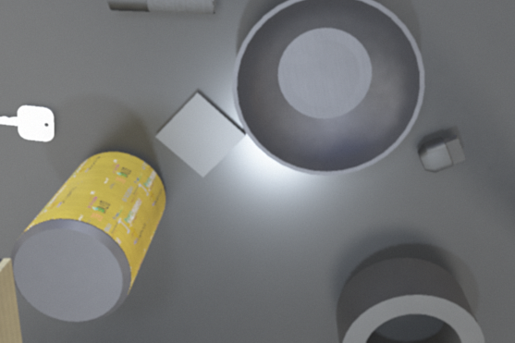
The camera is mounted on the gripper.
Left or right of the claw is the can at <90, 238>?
left
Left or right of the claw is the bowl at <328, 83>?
right
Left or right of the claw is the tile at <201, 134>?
left
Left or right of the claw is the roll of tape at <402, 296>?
right
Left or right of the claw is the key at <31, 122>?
left
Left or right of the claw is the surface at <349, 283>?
right
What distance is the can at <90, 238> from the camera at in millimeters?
about 331 millimetres
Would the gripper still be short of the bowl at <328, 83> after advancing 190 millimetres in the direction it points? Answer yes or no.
yes
